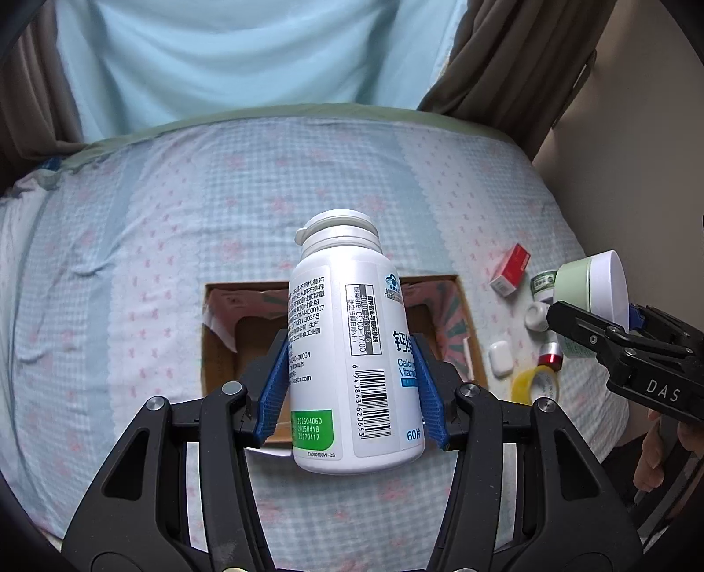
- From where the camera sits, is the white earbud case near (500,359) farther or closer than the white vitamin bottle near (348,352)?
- Farther.
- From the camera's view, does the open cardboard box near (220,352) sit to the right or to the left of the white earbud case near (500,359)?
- Left.
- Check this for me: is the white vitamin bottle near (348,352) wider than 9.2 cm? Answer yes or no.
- No.
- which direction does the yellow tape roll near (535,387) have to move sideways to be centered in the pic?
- Left.
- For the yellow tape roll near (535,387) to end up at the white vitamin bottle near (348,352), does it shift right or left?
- Left.
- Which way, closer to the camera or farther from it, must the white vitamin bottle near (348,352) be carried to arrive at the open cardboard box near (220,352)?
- Farther.
